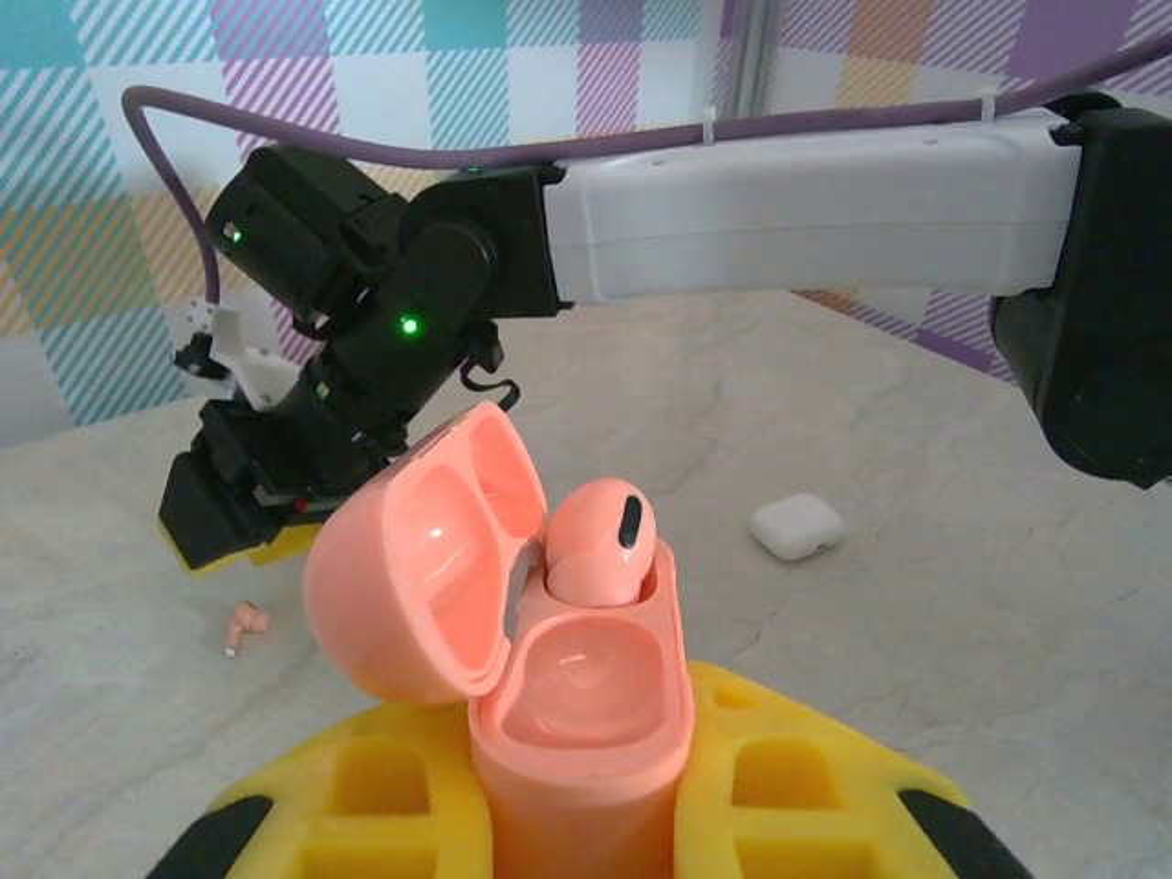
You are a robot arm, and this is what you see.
[request] Let me know whether the closed white case located at (797,528) exceeds 4cm in width. Format: JSON
[reply] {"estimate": true}
[request] which of the closed white case located at (797,528) and the salmon-pink charging case located at (583,705) does the camera see from farther away
Format: JSON
[reply] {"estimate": "closed white case"}
[request] Estimate how far the closed white case located at (797,528) lies from the salmon-pink charging case located at (583,705) in the physical scene. Give it in cm. Format: JSON
[reply] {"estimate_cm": 43.2}
